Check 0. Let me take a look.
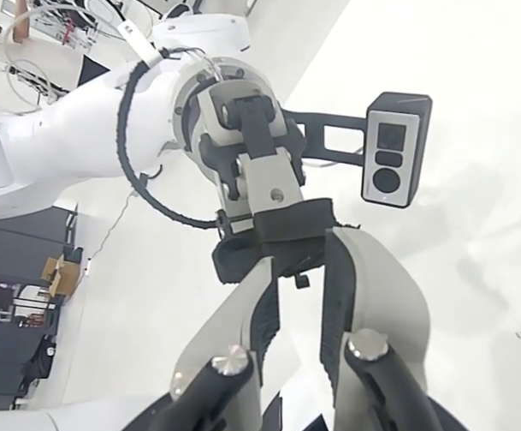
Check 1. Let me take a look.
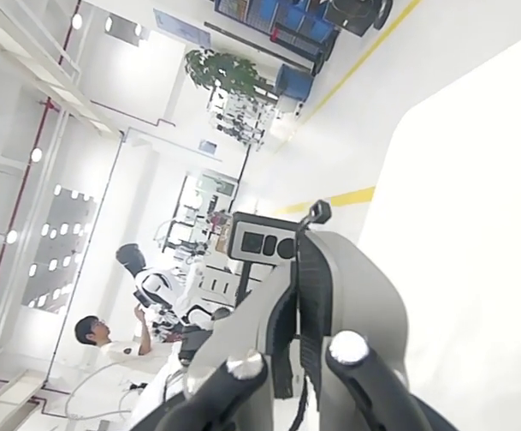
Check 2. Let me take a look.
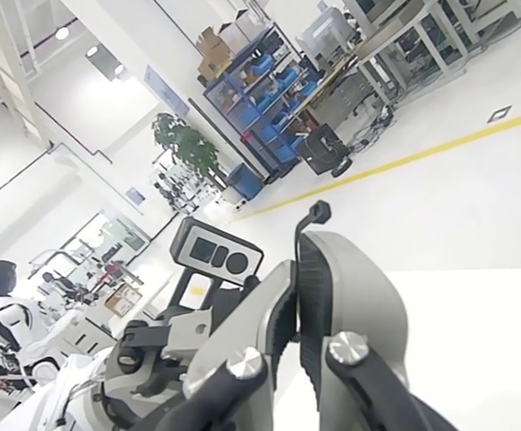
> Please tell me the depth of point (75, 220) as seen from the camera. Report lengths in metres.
6.57
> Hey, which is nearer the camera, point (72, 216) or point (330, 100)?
point (330, 100)
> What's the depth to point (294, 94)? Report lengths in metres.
4.80
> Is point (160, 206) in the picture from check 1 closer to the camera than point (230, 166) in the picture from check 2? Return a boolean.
false
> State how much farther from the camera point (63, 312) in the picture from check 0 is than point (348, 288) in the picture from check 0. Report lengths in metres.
4.55
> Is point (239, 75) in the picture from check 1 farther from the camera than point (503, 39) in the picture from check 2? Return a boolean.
true
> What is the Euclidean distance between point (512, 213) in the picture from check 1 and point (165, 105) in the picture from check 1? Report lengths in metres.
7.03
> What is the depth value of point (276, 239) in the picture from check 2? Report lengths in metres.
3.60
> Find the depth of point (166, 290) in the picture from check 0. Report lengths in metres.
2.53
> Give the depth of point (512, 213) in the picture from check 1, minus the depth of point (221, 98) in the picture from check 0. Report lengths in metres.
0.16
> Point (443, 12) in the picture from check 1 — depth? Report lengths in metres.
2.23
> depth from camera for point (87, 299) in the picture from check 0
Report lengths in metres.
4.03
